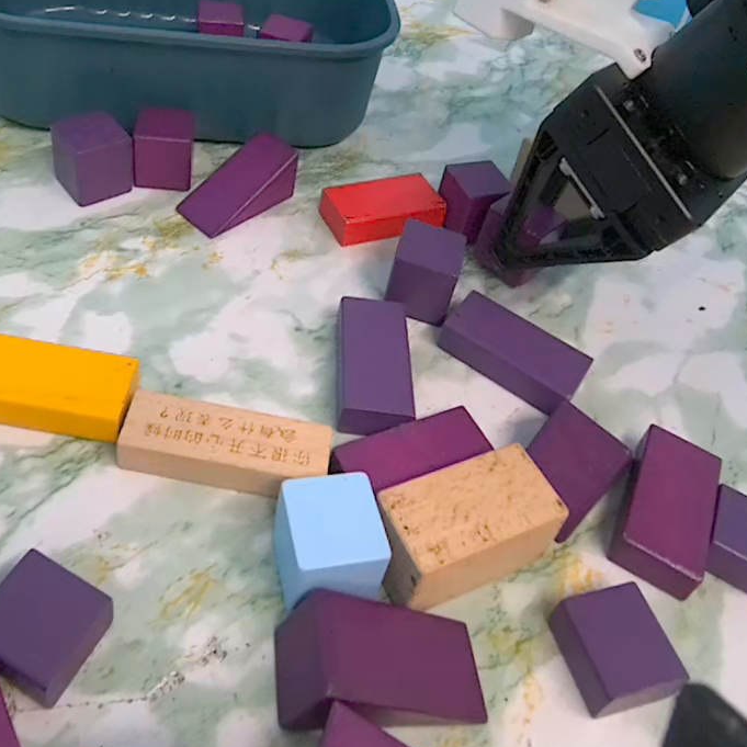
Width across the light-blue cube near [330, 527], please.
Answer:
approx. 3.5 centimetres
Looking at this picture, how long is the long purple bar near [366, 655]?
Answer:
approx. 6.3 centimetres
